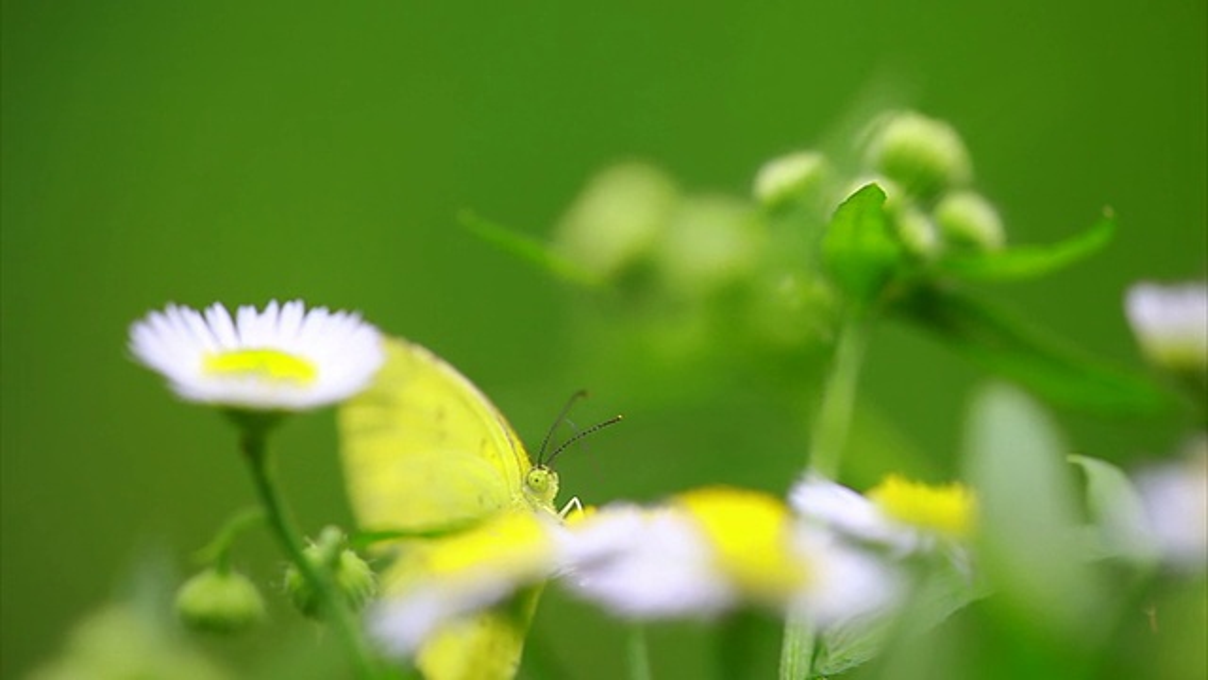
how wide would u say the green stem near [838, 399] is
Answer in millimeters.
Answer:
2 mm
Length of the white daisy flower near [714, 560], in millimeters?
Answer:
17 mm
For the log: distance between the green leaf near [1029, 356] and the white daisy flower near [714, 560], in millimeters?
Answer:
67 mm
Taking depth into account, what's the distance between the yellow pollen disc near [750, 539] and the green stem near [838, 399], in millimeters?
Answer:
37 mm
